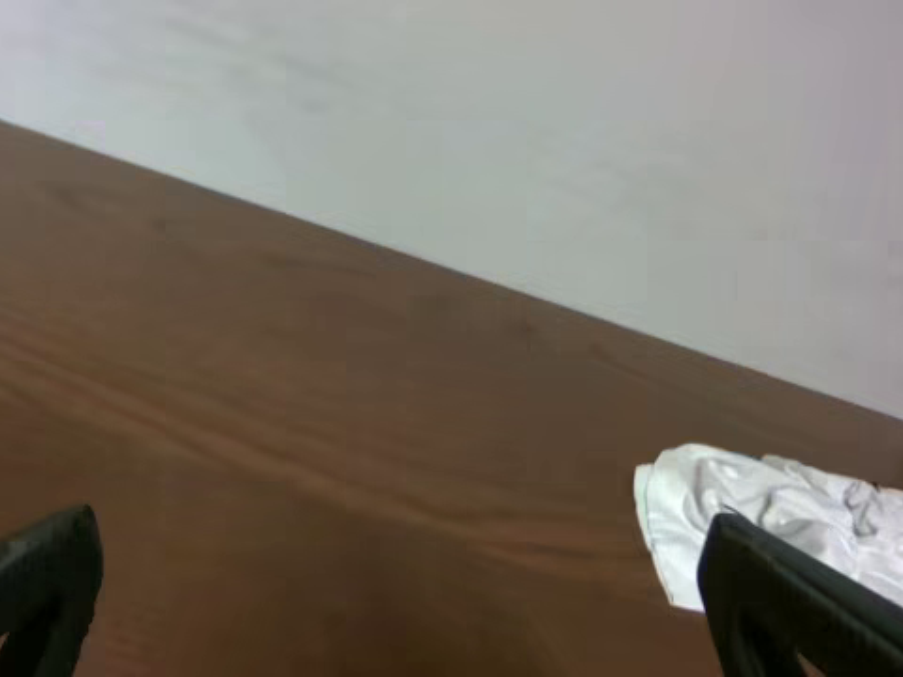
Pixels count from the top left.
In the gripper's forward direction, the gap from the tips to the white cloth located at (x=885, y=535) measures 22.5 cm.
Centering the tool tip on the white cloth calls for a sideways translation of 30.3 cm right.
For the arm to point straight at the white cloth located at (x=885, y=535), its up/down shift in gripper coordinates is 20.1 cm down.
